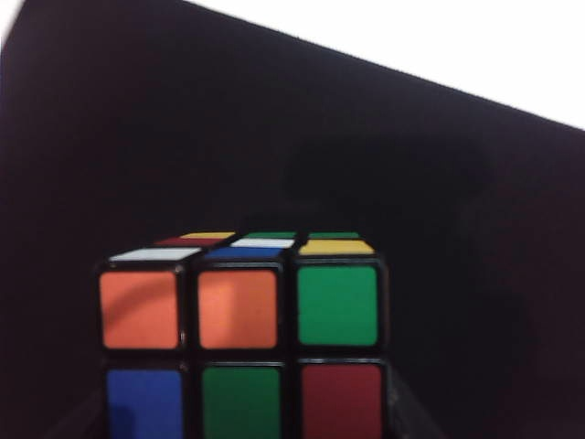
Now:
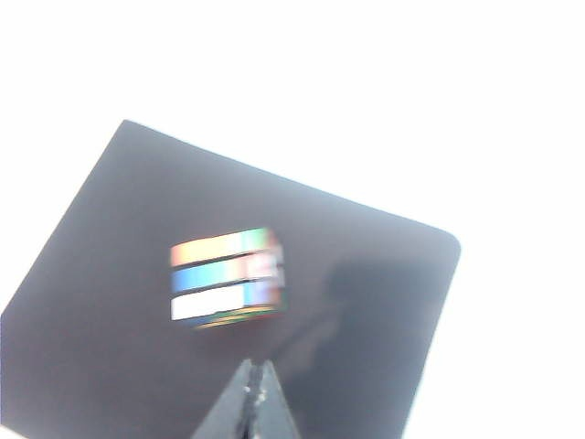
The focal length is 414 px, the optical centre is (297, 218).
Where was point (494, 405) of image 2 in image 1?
out of view
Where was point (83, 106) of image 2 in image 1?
out of view
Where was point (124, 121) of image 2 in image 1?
out of view
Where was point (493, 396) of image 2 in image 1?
out of view
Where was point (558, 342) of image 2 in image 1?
out of view
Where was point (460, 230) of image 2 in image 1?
out of view
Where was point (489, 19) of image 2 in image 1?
out of view
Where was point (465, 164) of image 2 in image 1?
out of view
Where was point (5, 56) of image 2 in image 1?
out of view
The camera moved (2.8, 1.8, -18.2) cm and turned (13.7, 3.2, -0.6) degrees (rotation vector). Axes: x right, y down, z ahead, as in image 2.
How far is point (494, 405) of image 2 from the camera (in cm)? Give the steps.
In image 1: out of view, so can't triangulate
Estimated depth ~ 31.0 cm
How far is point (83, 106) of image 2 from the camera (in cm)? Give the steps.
In image 1: out of view, so can't triangulate
Estimated depth ~ 43.2 cm
